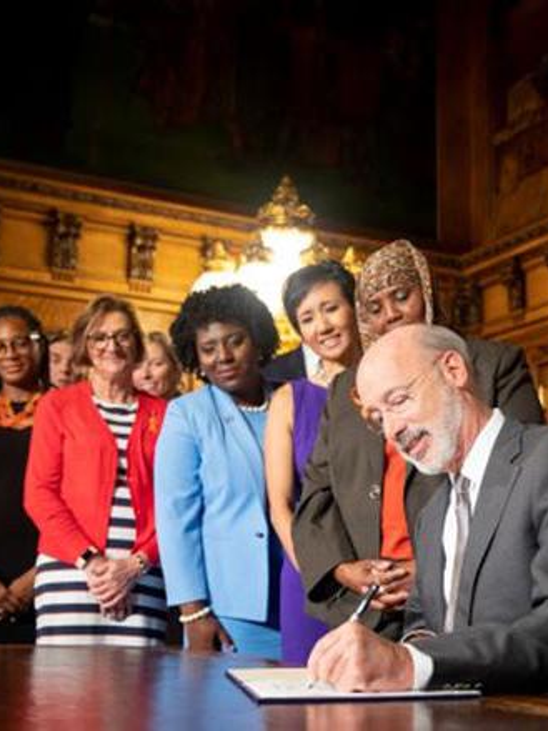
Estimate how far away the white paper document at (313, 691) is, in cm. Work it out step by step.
Opposite edges: (238, 688), (477, 688)
Real size ≈ 36.1 cm
Size in pixels = 477 - 238 = 239 px
Focal length ≈ 1050 px
Depth = focal length · real size / size in pixels = 1050 · 36.1 / 239 = 158.6 cm
